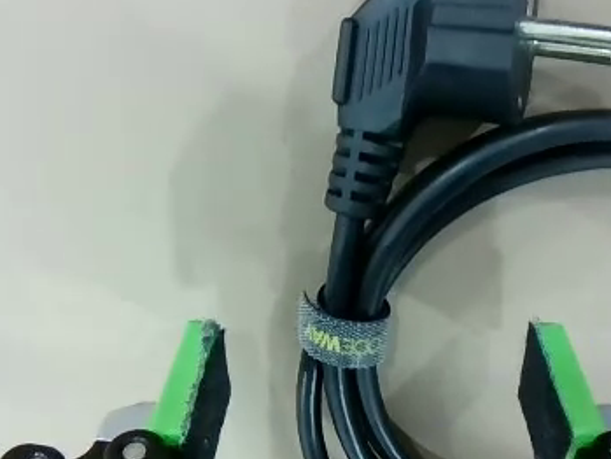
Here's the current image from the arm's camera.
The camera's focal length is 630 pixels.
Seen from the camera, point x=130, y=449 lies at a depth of 0.100 metres.
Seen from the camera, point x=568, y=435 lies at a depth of 0.101 metres.
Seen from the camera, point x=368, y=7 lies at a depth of 0.121 metres.
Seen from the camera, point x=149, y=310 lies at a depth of 0.165 metres.
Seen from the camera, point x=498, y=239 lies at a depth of 0.150 metres.
